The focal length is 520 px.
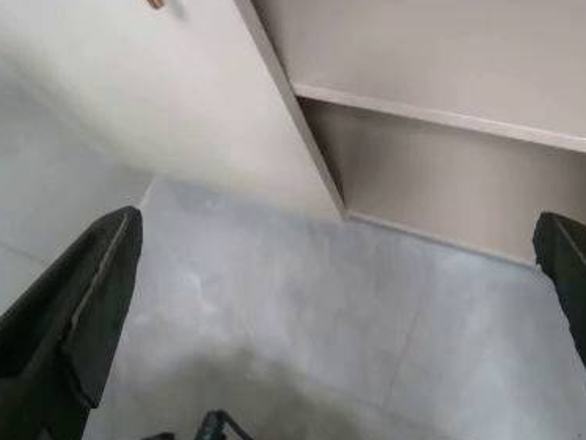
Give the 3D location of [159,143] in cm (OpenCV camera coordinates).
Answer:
(-20.8, -11.8, 81.2)

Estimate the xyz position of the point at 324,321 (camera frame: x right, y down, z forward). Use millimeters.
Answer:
(52, 165, 827)

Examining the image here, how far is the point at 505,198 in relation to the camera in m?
0.702

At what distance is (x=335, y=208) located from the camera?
762 mm

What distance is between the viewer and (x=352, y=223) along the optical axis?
86.3 centimetres

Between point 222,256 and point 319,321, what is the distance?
0.216 metres

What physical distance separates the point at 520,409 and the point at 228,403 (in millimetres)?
450

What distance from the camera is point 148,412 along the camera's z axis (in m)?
0.896

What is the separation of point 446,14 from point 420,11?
0.085ft

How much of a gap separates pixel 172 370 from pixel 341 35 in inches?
25.30

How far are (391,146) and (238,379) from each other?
453 millimetres

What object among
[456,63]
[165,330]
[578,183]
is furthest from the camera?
[165,330]

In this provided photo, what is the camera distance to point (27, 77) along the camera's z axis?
0.751 metres

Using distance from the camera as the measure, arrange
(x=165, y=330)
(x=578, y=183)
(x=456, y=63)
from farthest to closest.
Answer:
(x=165, y=330) > (x=578, y=183) > (x=456, y=63)

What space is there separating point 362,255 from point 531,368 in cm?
30.3

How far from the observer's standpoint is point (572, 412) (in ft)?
2.221

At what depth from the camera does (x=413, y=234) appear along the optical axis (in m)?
0.819

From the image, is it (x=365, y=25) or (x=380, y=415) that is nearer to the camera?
(x=365, y=25)

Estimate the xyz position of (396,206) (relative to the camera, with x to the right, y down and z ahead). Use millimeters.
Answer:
(155, -19, 765)

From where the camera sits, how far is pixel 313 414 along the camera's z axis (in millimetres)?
792

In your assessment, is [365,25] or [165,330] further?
[165,330]

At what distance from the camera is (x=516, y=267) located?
29.70 inches

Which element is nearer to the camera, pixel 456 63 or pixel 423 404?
pixel 456 63
